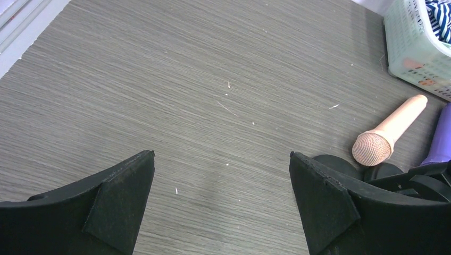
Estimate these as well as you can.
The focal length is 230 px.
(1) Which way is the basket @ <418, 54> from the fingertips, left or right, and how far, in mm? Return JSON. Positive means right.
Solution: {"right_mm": 342}
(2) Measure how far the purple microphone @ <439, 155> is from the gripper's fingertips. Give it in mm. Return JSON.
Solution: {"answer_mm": 414}
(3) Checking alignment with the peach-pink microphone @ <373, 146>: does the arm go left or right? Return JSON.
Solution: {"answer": "right"}
